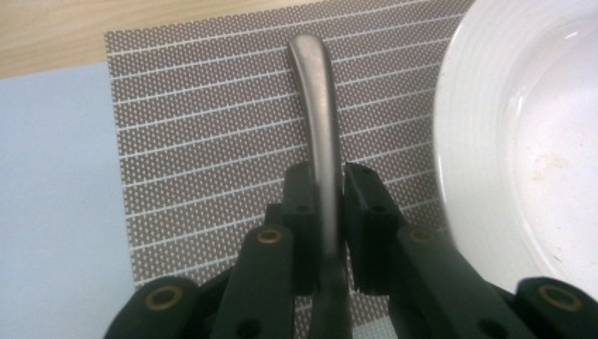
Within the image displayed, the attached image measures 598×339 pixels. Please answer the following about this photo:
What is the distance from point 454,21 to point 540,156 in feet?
0.262

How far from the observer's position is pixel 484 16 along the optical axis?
118mm

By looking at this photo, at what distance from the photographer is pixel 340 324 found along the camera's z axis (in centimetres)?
8.4

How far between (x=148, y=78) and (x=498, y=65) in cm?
14.6

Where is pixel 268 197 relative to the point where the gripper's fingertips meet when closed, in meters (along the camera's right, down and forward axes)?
(-0.022, 0.004, 0.013)

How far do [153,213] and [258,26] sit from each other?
9.9 cm

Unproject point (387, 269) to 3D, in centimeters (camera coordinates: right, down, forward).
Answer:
(2.2, 2.5, 7.8)

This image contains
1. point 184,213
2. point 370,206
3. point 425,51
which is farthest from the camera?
point 425,51

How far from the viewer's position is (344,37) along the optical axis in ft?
0.495

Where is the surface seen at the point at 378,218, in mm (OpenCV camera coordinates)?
(20, 12, 76)

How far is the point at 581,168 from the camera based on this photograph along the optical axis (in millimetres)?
133

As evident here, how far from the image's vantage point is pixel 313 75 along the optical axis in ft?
0.390

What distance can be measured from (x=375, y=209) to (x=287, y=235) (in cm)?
2.4

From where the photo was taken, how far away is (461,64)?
112 mm

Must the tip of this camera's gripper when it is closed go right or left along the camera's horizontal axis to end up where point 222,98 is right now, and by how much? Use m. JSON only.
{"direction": "left", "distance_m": 0.044}

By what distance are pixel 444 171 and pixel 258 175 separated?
0.071 metres

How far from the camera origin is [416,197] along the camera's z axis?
13.1 centimetres

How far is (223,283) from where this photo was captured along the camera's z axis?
2.72 inches

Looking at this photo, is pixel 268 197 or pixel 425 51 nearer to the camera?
pixel 268 197

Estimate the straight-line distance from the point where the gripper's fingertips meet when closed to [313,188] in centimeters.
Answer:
2.3

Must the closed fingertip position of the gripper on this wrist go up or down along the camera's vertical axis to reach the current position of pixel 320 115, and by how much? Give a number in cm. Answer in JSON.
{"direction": "up", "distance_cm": 2.7}

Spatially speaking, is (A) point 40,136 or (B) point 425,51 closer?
(A) point 40,136

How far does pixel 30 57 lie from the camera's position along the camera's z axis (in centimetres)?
14.6

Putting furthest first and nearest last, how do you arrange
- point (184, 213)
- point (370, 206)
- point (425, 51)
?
point (425, 51) > point (184, 213) > point (370, 206)

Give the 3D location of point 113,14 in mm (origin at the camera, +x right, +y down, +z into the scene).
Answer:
(-93, -78, 152)

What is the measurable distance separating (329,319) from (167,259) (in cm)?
6.7

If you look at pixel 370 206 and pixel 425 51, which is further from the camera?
pixel 425 51
